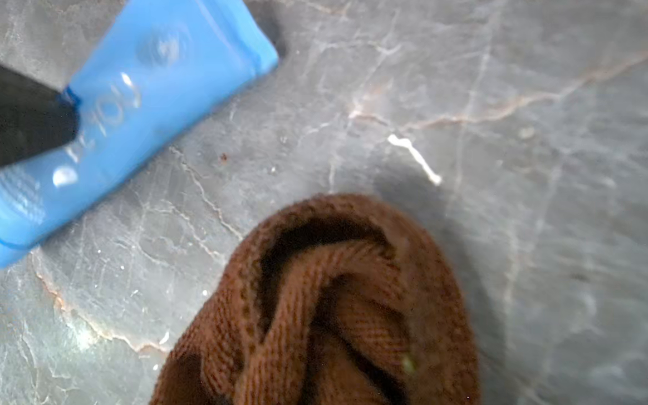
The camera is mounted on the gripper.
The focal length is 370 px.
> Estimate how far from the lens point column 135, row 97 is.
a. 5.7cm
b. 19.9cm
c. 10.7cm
c
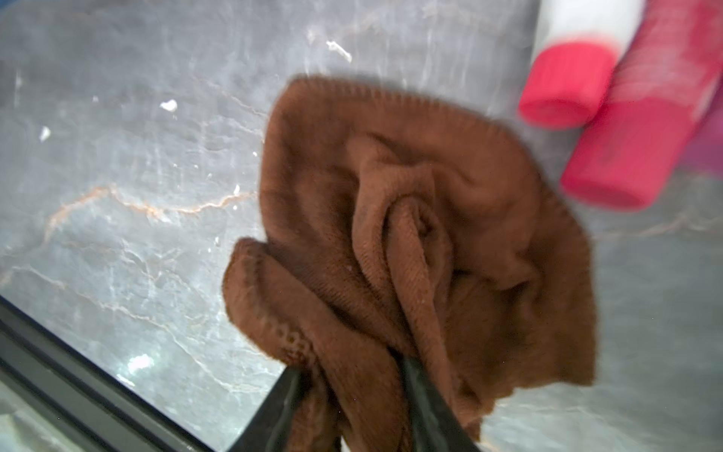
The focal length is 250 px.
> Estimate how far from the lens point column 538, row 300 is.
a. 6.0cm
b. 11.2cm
b
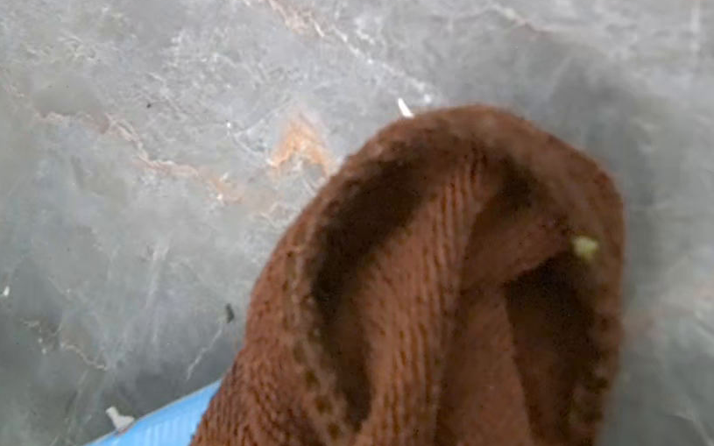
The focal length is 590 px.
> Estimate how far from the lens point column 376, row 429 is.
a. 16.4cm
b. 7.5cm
b
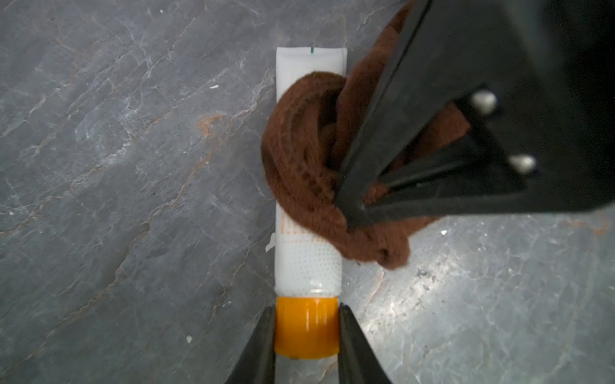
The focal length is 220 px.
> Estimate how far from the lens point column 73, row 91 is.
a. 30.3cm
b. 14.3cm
b
